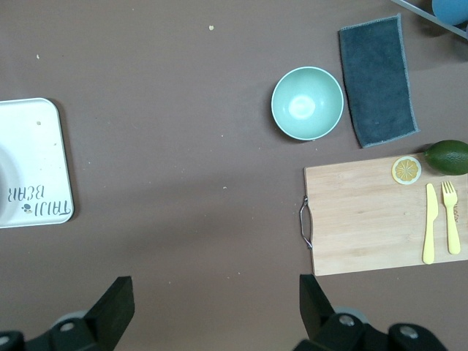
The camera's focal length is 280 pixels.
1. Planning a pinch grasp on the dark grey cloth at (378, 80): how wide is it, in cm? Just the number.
12
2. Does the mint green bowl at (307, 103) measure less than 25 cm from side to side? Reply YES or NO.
YES.
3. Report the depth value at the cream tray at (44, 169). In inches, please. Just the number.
23
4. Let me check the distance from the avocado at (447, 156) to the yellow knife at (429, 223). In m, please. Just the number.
0.15
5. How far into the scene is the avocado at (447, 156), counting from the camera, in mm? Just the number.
517
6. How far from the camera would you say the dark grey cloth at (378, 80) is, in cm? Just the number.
56
